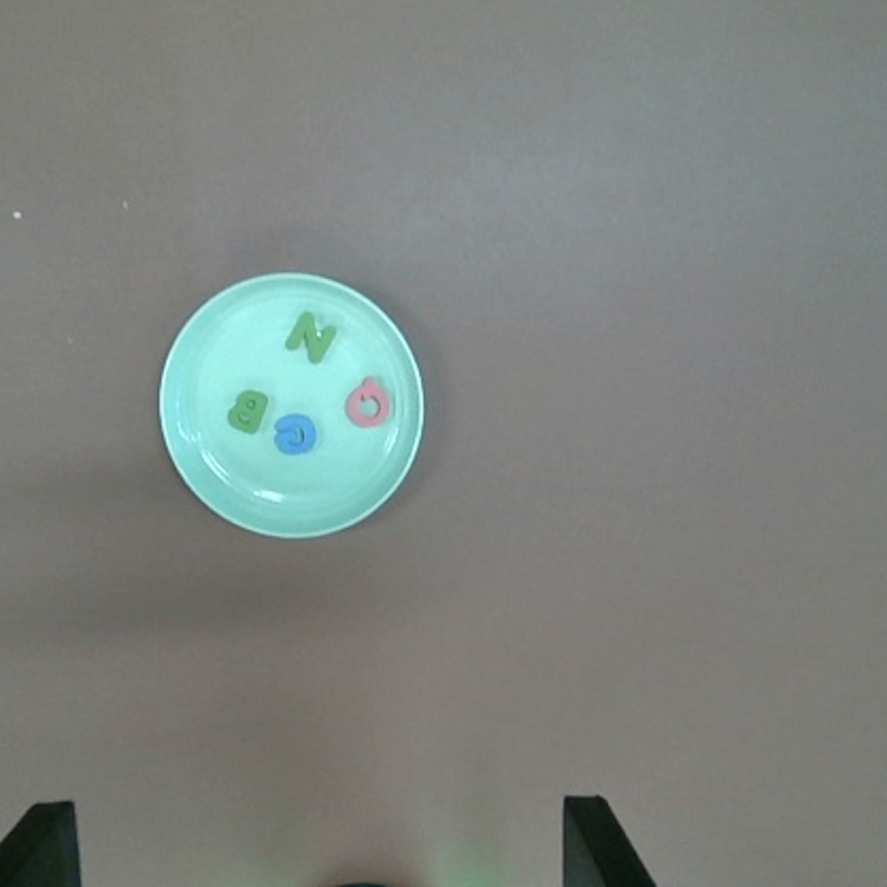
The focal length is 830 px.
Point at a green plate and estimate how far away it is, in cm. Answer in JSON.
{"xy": [292, 381], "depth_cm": 63.7}
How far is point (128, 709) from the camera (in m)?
0.704
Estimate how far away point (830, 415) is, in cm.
64.5
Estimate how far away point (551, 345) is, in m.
0.633
